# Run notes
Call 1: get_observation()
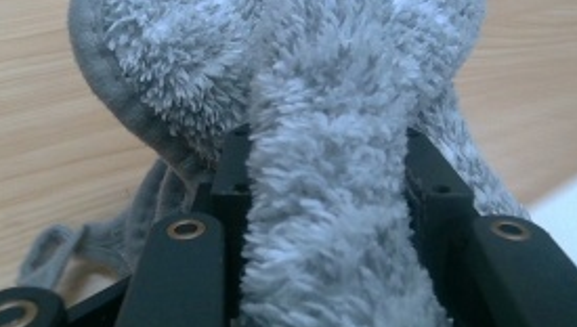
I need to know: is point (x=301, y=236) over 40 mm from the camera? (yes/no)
Yes.
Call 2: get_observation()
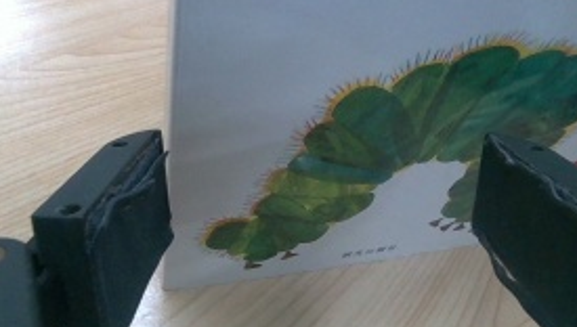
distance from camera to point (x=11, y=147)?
189 mm.
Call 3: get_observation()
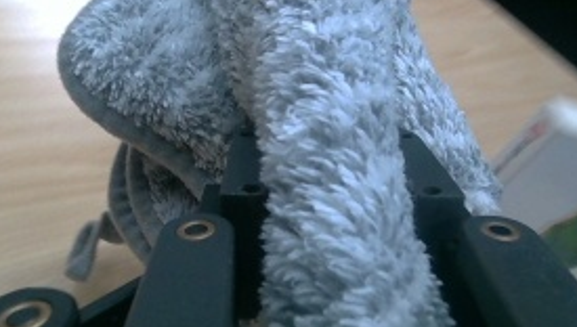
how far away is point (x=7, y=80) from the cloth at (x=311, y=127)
237 mm.
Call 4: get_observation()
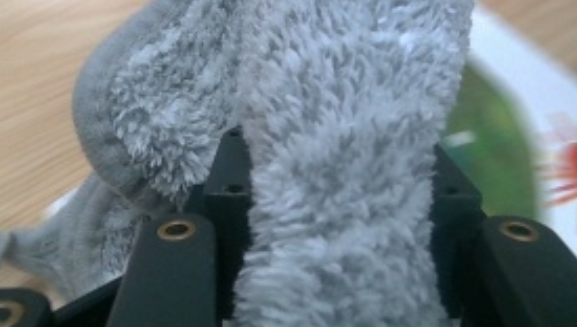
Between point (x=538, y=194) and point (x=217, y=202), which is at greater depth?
Point (x=538, y=194).
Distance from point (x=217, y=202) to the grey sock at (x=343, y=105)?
28 mm.
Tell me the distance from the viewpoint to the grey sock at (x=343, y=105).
79 mm.
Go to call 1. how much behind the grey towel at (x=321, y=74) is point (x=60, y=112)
106 mm.
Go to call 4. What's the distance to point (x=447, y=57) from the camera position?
85 mm.
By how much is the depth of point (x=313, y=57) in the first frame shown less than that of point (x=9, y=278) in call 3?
97 mm.
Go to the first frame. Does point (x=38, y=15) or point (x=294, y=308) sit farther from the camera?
Point (x=38, y=15).
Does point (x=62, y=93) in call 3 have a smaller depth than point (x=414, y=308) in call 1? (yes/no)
No.
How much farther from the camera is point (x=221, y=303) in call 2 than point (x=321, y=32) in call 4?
86 mm.
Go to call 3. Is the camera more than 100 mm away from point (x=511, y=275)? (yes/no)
No.
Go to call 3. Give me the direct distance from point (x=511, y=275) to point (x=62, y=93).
255 mm.
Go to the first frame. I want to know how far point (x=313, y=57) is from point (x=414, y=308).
47 mm.
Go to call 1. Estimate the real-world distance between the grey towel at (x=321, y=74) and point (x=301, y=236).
31 mm.
